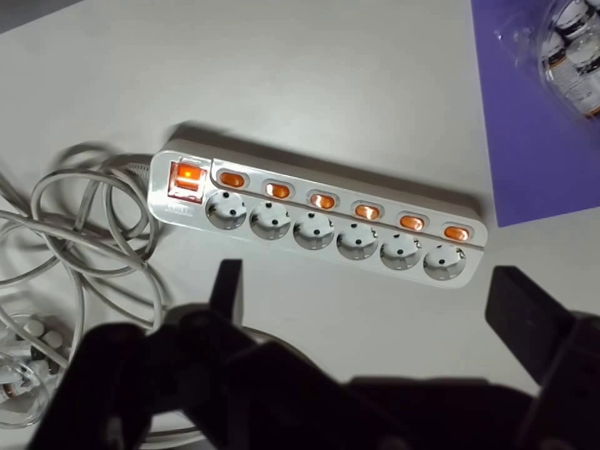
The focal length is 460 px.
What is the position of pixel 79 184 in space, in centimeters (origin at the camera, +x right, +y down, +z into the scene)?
(-22.6, -4.2, 46.3)

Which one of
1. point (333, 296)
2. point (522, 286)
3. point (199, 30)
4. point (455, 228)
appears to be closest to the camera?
point (522, 286)

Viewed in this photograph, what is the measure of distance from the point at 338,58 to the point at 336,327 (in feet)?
0.955

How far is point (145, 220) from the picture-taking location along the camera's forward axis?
47.0 cm

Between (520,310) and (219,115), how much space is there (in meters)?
0.341

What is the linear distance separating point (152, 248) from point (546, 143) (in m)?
0.384

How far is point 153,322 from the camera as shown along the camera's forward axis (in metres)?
0.532

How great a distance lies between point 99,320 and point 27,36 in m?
0.316

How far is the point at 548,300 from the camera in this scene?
0.438ft

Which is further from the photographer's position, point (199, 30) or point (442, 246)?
point (442, 246)

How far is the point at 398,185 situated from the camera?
1.461 ft

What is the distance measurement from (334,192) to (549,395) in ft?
1.103

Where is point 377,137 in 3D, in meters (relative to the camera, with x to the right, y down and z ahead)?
(0.071, -0.081, 0.426)

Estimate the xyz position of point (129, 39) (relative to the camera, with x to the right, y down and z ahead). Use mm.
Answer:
(-151, -164, 401)

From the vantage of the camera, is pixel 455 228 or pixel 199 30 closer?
pixel 199 30

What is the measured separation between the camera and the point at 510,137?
419 mm

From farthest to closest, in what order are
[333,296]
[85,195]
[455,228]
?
[333,296] → [85,195] → [455,228]

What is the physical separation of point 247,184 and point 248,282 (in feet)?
0.444

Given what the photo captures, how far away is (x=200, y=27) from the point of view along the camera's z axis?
393 mm

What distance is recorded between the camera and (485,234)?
1.397 ft

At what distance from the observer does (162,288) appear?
0.516 metres

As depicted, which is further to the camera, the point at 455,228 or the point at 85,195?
the point at 85,195

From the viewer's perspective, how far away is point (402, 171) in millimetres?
439
